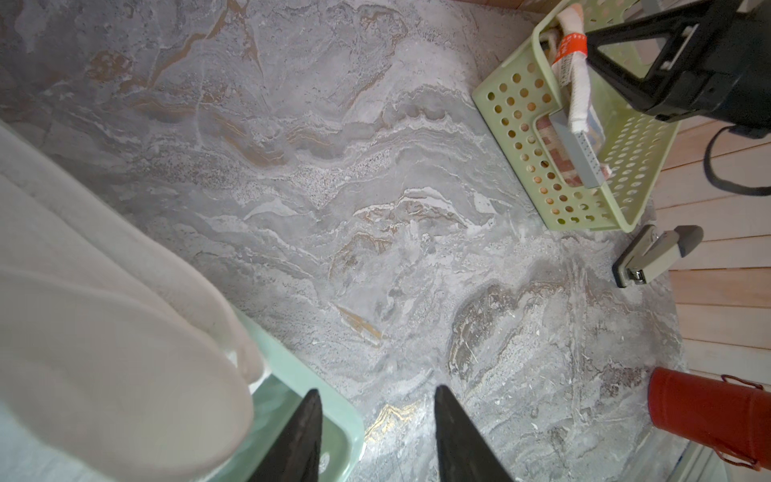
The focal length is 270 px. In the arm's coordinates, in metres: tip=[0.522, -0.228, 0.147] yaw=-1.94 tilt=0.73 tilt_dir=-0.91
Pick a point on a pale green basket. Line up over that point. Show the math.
Pale green basket: pixel (518, 94)
Spot straight below the gripper: (305, 340)
Error right in the image ≈ 0.189 m
Error up in the image ≈ 0.215 m
Image right, in the arm's axes = (cos(yaw), sin(yaw)) = (cos(-1.94), sin(-1.94)) = (-0.361, -0.933)
Image up, in the arm's axes = (-sin(yaw), cos(yaw)) = (0.933, -0.361)
Move = error right × image right + error up × image up = 0.189 × (-0.361, -0.933) + 0.215 × (0.933, -0.361) = (0.132, -0.254) m
Goal = tip + move = (0.522, -0.228) + (0.132, -0.254) = (0.654, -0.482) m
Length of the move = √(0.132² + (-0.254)²) = 0.286 m
Lined up before the move (within 0.02 m)? 0.286 ≥ 0.02, so no
